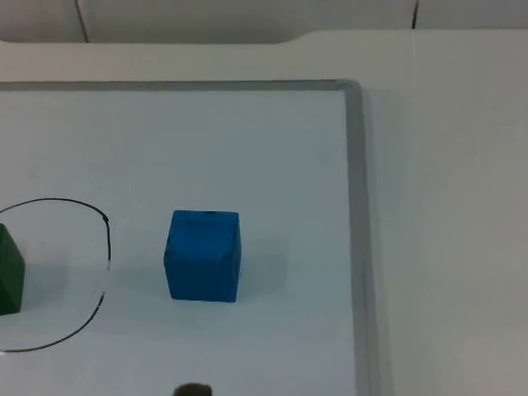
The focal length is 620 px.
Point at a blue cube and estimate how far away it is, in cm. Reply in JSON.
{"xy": [202, 258], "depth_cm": 43.6}
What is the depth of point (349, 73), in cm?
66.1
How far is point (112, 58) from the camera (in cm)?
71.2
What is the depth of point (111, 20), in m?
0.75
